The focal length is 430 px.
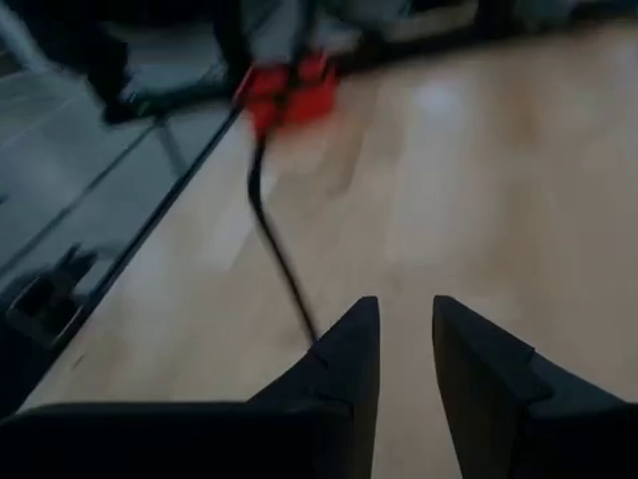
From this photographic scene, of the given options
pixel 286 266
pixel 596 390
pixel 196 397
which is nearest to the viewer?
pixel 596 390

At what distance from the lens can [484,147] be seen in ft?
1.22

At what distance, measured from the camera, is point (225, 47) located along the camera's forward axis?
2.001 feet

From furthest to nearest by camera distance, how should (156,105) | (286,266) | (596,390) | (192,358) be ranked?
(156,105) → (286,266) → (192,358) → (596,390)

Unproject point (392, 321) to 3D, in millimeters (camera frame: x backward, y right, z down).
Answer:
(-264, 46, 50)

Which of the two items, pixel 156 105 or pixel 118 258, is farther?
pixel 156 105

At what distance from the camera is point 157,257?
40.4 cm

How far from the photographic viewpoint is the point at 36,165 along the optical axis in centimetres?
289.3

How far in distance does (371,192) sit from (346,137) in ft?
0.38

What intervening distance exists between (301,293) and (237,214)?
0.14 meters

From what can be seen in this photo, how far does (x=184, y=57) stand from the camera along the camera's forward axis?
2.392 feet

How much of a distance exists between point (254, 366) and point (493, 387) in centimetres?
22.5

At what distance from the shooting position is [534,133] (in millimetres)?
364

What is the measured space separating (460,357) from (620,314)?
19.2 cm

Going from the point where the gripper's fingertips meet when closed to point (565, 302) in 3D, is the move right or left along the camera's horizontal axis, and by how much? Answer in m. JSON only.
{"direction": "right", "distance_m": 0.118}

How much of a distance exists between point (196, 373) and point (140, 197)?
6.710ft

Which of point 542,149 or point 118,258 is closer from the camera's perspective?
point 542,149

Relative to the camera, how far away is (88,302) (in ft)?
1.22

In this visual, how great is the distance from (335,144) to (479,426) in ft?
1.35

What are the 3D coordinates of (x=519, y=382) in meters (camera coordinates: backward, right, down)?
(-0.062, 0.030, 0.021)

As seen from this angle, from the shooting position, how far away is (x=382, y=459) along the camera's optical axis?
205mm

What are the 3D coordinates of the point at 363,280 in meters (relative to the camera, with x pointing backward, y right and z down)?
(-0.299, 0.031, 0.028)

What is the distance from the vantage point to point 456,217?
31.5cm

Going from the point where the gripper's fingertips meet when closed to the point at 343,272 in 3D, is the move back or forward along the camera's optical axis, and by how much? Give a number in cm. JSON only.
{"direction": "forward", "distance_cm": 20.4}

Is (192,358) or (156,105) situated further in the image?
(156,105)

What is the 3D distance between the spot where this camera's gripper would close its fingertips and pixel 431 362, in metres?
0.14

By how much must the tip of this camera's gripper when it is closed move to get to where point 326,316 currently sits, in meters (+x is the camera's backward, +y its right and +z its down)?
(-0.178, -0.017, 0.031)
